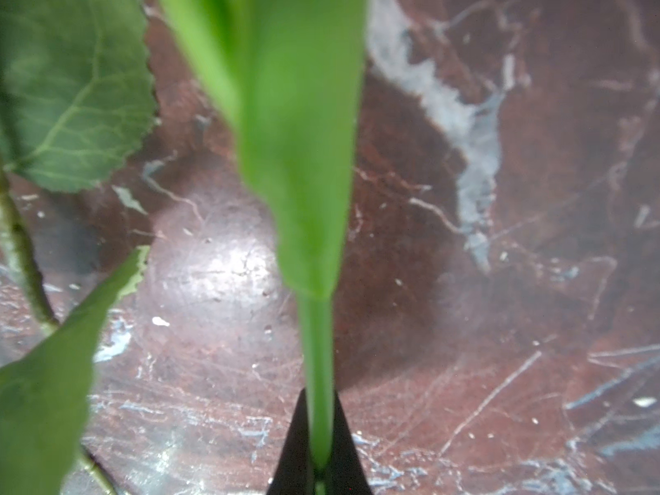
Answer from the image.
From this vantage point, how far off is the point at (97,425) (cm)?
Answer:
12.5 cm
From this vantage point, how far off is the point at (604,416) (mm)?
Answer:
99 mm
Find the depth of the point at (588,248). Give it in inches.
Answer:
2.8 in
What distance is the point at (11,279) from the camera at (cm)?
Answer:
8.6 cm
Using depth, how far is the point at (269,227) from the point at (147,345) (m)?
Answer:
0.067 m
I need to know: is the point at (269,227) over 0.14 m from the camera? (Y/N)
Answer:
N
